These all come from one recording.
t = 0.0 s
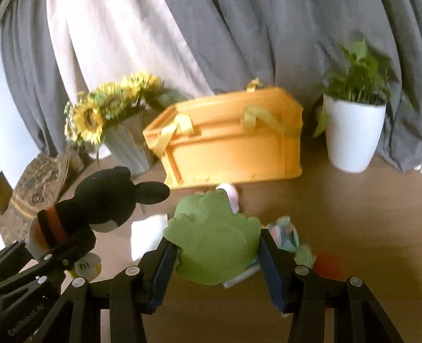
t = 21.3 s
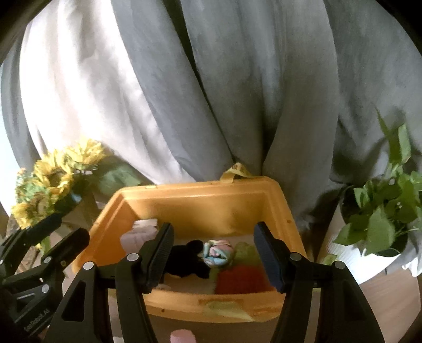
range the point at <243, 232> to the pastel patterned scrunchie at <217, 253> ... 10 cm
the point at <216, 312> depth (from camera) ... 10 cm
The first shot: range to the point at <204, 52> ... 43 cm
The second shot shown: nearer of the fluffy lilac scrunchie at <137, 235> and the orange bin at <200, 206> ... the fluffy lilac scrunchie
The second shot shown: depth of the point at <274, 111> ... 23 cm
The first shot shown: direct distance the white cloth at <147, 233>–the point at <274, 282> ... 29 cm
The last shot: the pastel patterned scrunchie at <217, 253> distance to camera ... 22 cm
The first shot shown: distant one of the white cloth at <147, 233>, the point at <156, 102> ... the point at <156, 102>
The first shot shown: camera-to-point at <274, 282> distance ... 7 cm
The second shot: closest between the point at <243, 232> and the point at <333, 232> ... the point at <333, 232>
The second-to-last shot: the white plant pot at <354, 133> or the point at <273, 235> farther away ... the white plant pot at <354, 133>
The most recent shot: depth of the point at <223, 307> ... 10 cm
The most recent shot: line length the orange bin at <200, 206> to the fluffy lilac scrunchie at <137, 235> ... 11 cm
